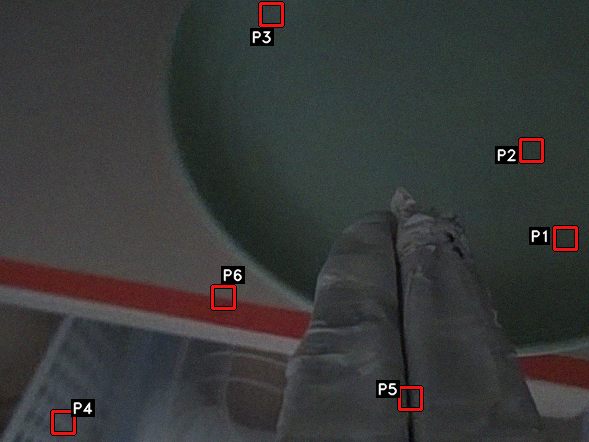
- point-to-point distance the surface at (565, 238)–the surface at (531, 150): 1.5 inches
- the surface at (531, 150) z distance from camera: 9.8 inches
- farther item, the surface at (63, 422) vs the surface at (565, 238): the surface at (63, 422)
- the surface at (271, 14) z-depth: 11.0 inches
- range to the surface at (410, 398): 3.4 inches
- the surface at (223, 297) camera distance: 9.2 inches
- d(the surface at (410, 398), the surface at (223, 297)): 5.9 inches
